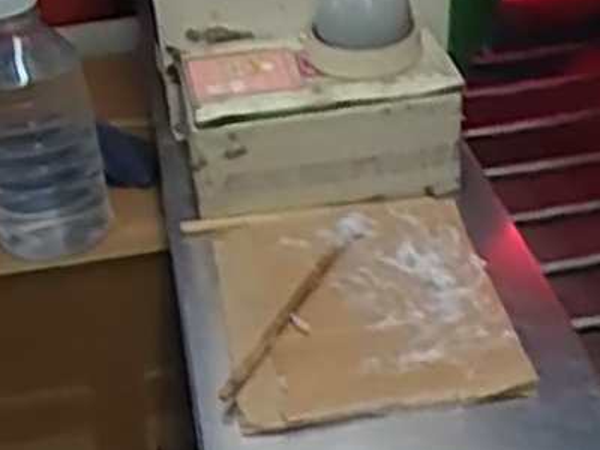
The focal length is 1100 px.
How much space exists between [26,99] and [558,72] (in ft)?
1.653

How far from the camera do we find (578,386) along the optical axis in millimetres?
638

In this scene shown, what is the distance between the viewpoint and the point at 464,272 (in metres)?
0.728

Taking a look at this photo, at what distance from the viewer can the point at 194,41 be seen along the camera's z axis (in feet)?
2.765

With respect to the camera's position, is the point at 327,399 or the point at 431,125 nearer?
the point at 327,399

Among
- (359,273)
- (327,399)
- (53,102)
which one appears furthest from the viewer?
(53,102)

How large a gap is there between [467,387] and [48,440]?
51.7cm

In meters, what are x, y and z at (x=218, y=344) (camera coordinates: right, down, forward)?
(-0.050, 0.073, 0.690)

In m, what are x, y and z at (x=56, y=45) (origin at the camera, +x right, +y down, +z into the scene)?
(-0.180, -0.133, 0.826)

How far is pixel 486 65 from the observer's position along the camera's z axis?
3.337ft

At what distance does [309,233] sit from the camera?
76.3 centimetres

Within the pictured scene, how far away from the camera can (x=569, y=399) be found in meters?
0.628

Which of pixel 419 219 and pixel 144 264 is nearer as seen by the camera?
pixel 419 219

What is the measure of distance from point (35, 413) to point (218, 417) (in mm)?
414

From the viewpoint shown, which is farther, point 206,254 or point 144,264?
point 144,264

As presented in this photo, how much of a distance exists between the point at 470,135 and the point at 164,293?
306 mm

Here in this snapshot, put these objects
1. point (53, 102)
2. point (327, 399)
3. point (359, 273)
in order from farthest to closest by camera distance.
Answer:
1. point (53, 102)
2. point (359, 273)
3. point (327, 399)

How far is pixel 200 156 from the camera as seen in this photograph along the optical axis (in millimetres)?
763

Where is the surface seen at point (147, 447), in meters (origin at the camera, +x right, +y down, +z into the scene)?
(-0.141, 0.208, 1.054)

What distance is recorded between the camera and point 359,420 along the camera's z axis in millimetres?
637

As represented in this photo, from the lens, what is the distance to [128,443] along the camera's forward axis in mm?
1046

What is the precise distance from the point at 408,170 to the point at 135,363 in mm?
345

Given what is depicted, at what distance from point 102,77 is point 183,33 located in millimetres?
351
